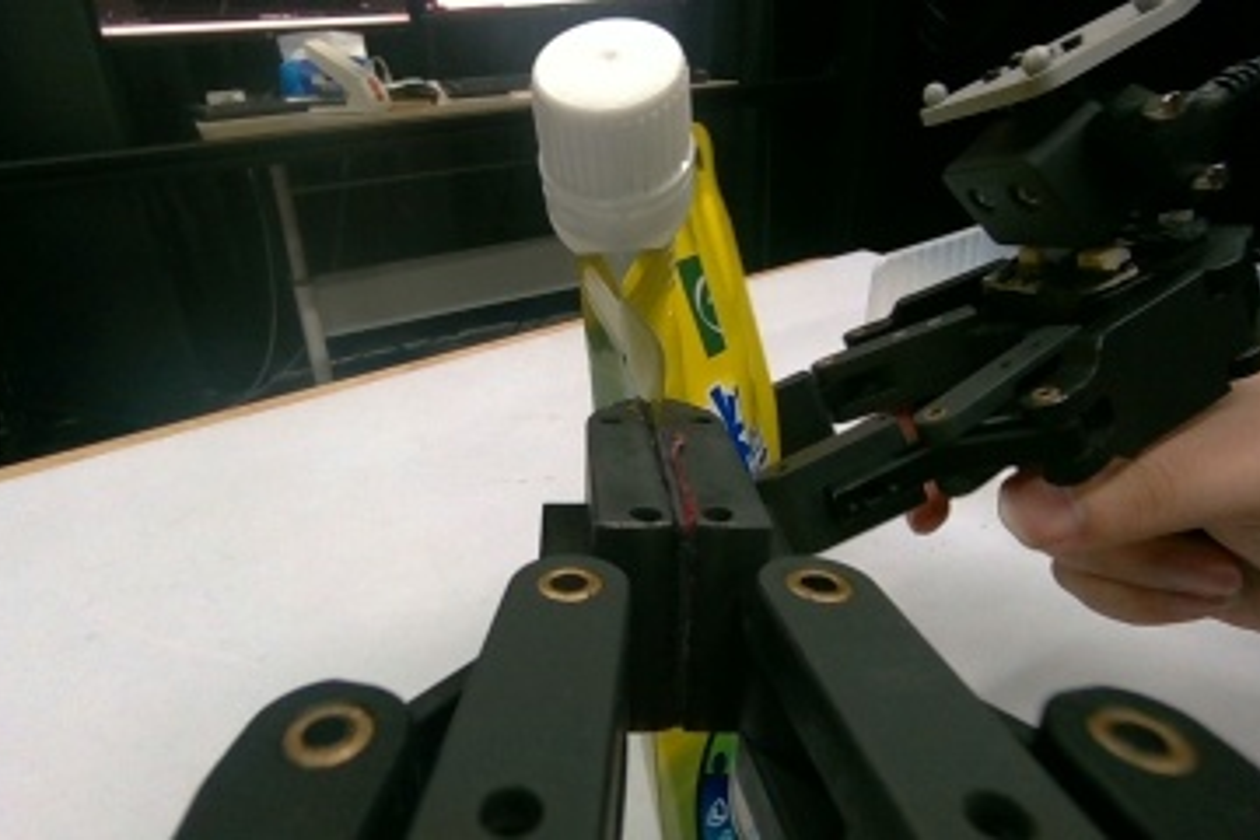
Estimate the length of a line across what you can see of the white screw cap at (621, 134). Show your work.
True size ≈ 1.8 cm
Edges: (539, 141), (689, 129)
Size in the image = √((689 - 539)² + (141 - 129)²) = 150 px
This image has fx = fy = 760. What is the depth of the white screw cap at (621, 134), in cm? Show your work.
Depth = focal length · true size / size in the image = 760 · 1.8 / 150 = 9.1 cm
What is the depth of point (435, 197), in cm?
174.4
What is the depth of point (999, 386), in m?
0.172
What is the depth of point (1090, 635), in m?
0.294
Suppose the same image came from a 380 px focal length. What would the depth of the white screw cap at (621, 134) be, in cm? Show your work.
Depth = focal length · true size / size in the image = 380 · 1.8 / 150 = 4.6 cm
